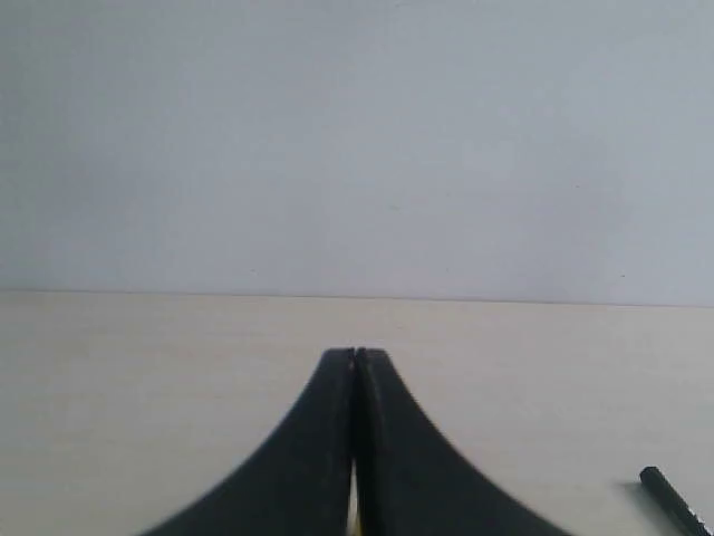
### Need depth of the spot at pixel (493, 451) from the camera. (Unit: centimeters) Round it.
It's roughly 45 cm from the lens.

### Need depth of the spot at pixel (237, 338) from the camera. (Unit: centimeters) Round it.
It's roughly 60 cm from the lens.

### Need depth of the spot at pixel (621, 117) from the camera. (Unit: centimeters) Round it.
It's roughly 65 cm from the lens.

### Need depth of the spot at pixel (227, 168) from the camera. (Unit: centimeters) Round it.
It's roughly 64 cm from the lens.

